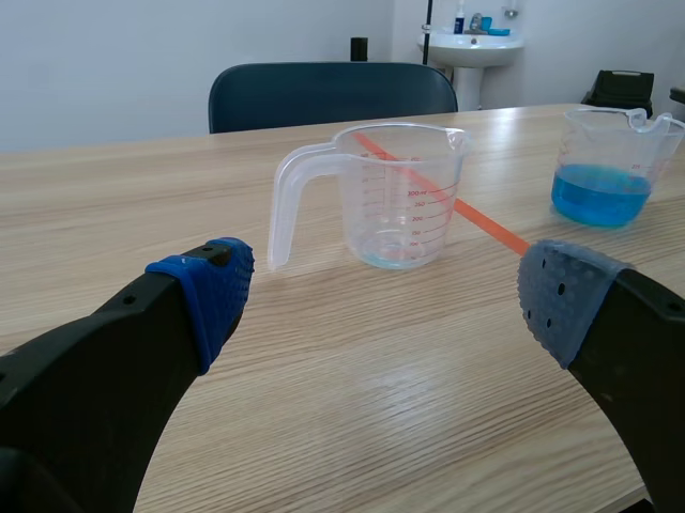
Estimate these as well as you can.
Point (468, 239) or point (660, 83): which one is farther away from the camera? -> point (660, 83)
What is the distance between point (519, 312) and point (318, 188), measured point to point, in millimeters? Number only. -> 244
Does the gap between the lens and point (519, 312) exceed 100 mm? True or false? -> true
